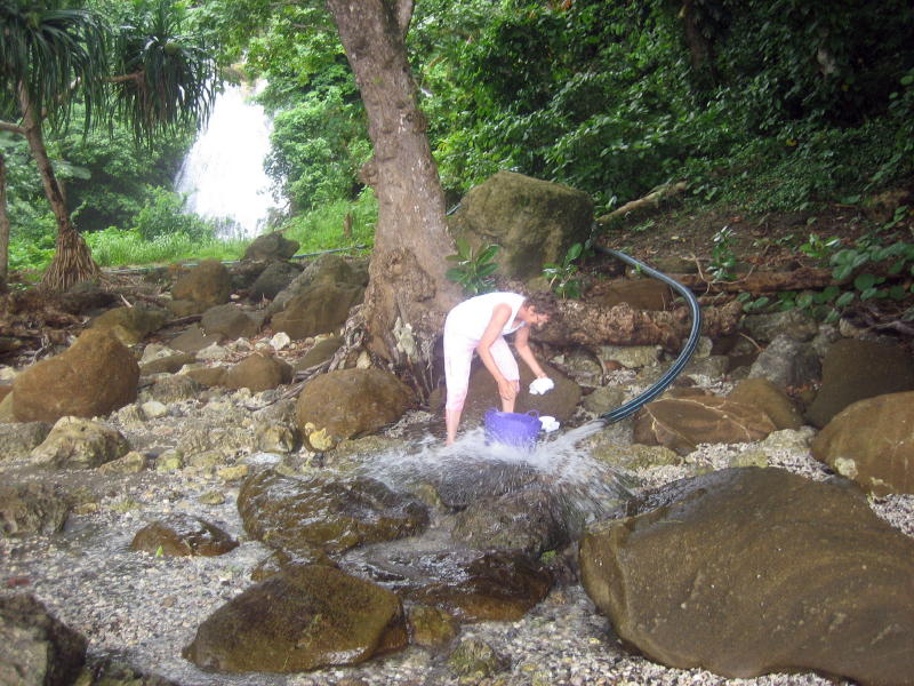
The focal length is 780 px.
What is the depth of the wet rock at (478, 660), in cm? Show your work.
Endpoints: (446, 660), (510, 661)
Actual span ≈ 22.6 cm
Apparent span = √((510 - 446)² + (661 - 660)²) = 64 px
Depth = focal length × actual span / apparent span = 780 × 22.6 / 64 = 275.4 cm
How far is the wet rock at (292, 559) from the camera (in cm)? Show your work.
Endpoints: (250, 577), (337, 562)
Actual span ≈ 40.5 cm
Apparent span = √((337 - 250)² + (577 - 562)²) = 88 px
Depth = focal length × actual span / apparent span = 780 × 40.5 / 88 = 359.0 cm
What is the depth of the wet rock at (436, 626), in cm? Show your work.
Endpoints: (408, 626), (459, 626)
Actual span ≈ 19.8 cm
Apparent span = 459 - 408 = 51 px
Depth = focal length × actual span / apparent span = 780 × 19.8 / 51 = 302.8 cm
